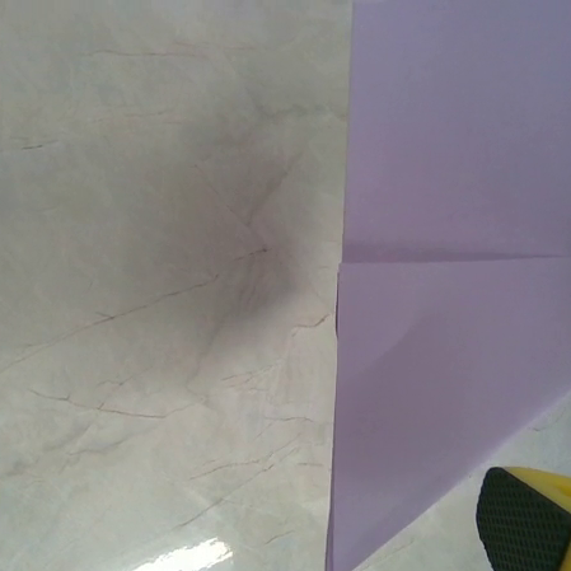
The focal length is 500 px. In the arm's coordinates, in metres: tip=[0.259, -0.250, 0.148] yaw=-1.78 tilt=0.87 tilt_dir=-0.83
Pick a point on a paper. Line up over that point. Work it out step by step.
Paper: pixel (496, 121)
Spot straight below the gripper: (44, 454)
Offset right in the image ~ 0.073 m
Offset up in the image ~ 0.092 m
Image right, in the arm's axes = (cos(yaw), sin(yaw)) = (cos(-1.78), sin(-1.78)) = (-0.208, -0.978)
Image up, in the arm's axes = (-sin(yaw), cos(yaw)) = (0.978, -0.208)
Move = offset right * image right + offset up * image up = 0.073 * (-0.208, -0.978) + 0.092 * (0.978, -0.208) = (0.075, -0.091) m
Goal = tip + move = (0.259, -0.250) + (0.075, -0.091) = (0.334, -0.341) m
Length of the move = sqrt(0.075**2 + (-0.091)**2) = 0.118 m
Already lined up (within 0.02 m)? 0.118 >= 0.02, so no
